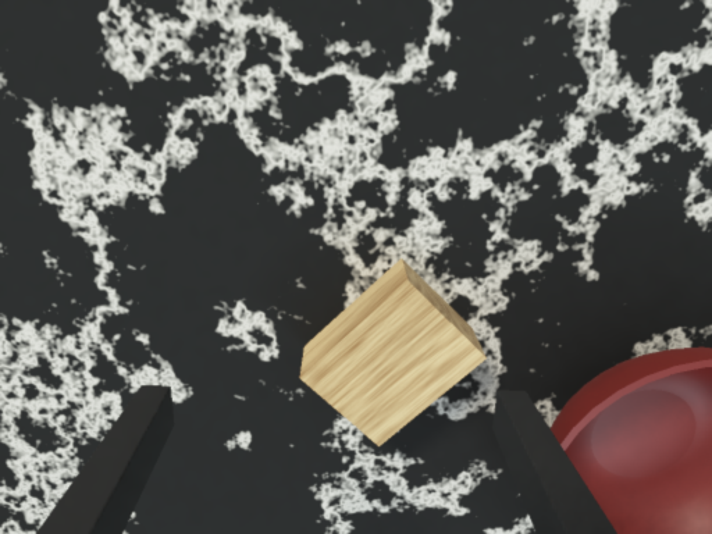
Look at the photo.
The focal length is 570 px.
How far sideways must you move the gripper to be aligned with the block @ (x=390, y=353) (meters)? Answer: right 0.020m
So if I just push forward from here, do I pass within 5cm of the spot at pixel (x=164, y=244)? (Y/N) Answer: N
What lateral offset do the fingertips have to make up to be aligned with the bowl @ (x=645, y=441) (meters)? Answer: right 0.141m
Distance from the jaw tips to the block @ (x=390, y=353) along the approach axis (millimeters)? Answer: approximately 76mm
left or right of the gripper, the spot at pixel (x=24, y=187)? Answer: left
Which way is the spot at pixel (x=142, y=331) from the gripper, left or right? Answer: left
